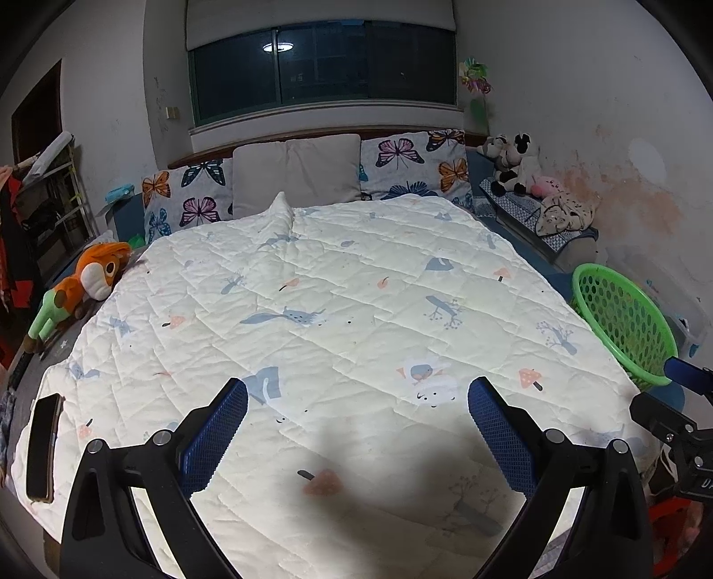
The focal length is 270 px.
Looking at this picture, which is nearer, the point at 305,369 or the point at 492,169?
the point at 305,369

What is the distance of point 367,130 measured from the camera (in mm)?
1275

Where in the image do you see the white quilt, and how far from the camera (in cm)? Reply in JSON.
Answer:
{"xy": [347, 311], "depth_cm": 31.3}

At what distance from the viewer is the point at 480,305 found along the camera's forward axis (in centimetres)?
31.0

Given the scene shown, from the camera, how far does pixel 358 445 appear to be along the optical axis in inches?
7.55

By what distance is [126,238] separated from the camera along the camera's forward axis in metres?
1.136

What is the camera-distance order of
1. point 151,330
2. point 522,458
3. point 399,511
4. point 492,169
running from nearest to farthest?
point 522,458 → point 399,511 → point 151,330 → point 492,169

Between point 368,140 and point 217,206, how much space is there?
2.421 feet

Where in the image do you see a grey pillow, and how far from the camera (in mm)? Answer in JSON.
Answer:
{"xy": [297, 173], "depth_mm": 1056}

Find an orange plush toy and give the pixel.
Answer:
(90, 280)

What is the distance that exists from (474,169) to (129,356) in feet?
5.080

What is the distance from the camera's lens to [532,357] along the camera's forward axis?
0.241 meters

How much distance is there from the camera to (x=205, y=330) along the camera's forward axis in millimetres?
303

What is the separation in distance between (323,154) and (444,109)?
1.273 meters

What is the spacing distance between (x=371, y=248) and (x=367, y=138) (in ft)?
3.154

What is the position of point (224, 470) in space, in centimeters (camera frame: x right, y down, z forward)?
(-10.5, 13.4, 17.1)

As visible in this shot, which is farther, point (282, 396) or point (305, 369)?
point (305, 369)

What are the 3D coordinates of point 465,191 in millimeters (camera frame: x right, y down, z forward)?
(534, -546, 1182)

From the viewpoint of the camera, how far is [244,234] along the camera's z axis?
0.507 meters

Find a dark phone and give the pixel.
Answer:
[43, 445]

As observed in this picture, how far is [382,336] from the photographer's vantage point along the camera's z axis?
0.282m
